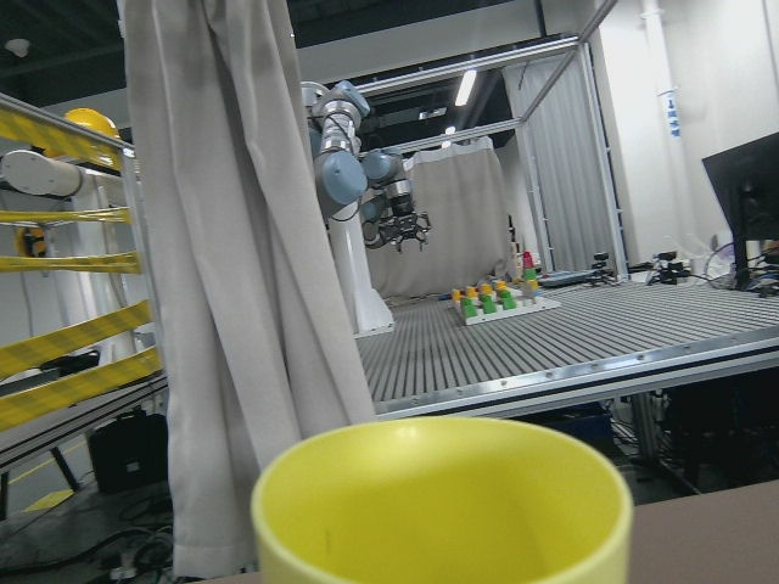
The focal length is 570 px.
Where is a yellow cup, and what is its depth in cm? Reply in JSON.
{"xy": [418, 499], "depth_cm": 14.8}
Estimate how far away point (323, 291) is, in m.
0.936
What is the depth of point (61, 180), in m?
1.973
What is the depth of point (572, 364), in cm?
100.1
